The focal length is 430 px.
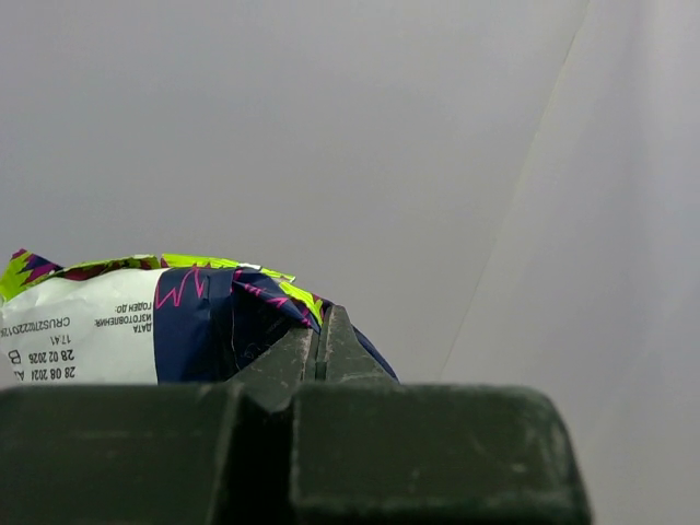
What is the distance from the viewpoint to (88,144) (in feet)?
1.043

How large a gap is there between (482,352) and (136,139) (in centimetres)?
60.2

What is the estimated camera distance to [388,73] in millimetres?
439

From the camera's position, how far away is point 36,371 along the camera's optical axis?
135mm

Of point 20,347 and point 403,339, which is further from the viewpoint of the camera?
point 403,339

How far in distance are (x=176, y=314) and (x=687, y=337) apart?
1.988 feet

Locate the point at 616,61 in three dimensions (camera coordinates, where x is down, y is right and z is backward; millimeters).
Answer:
(-266, 356, -550)

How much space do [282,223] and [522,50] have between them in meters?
0.384

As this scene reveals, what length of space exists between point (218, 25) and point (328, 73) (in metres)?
0.110

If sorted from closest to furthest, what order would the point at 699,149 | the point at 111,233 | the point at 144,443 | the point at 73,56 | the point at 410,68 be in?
the point at 144,443, the point at 73,56, the point at 111,233, the point at 410,68, the point at 699,149

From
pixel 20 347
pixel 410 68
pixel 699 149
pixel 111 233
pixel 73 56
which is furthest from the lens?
pixel 699 149

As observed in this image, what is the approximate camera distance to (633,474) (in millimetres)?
554

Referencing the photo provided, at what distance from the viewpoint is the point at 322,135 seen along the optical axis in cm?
42.2

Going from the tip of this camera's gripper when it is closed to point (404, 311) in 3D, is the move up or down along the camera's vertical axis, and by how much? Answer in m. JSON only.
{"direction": "down", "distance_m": 0.047}

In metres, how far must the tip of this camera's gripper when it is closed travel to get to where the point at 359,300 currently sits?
0.399

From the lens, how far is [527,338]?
65.8 centimetres

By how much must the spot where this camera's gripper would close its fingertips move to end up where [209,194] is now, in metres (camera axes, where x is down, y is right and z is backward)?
(-0.081, -0.112, -0.233)

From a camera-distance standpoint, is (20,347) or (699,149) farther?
(699,149)

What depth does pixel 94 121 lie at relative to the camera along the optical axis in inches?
12.29

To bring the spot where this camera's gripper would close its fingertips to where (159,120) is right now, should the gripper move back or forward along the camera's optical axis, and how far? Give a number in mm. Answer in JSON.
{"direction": "forward", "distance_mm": 185}

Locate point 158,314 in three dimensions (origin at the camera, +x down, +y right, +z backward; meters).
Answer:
(0.015, -0.056, -0.130)

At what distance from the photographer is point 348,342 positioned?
105mm

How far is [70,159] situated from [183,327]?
0.263 meters

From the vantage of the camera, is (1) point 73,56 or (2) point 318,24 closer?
(1) point 73,56

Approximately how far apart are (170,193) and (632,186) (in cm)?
55.0

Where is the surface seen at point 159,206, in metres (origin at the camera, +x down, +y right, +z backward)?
(-0.052, -0.156, -0.365)

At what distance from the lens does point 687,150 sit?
0.498 meters
